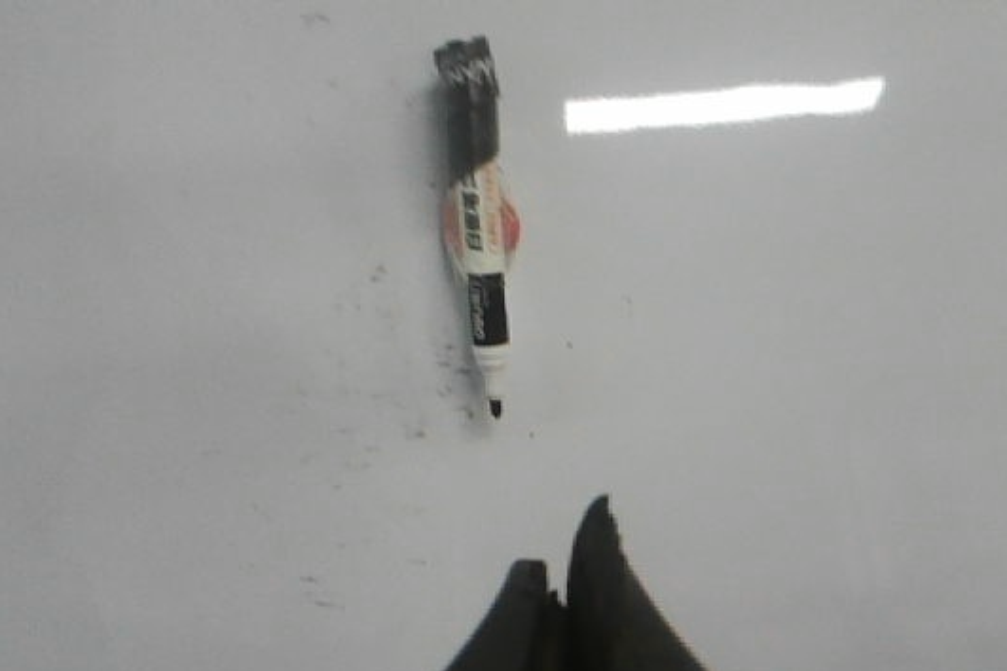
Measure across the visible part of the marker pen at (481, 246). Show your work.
Real span ~ 13.5 cm
Edges: (471, 41), (490, 406)
Span in the image = sqrt((490 - 471)**2 + (406 - 41)**2) = 365 px
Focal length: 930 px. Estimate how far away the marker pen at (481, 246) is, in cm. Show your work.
Depth = focal length * real span / span in the image = 930 * 13.5 / 365 = 34.4 cm
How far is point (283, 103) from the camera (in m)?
0.352
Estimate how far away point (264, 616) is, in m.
0.410
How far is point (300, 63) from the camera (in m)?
0.348
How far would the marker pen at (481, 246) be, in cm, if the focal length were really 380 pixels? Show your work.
Depth = focal length * real span / span in the image = 380 * 13.5 / 365 = 14.1 cm
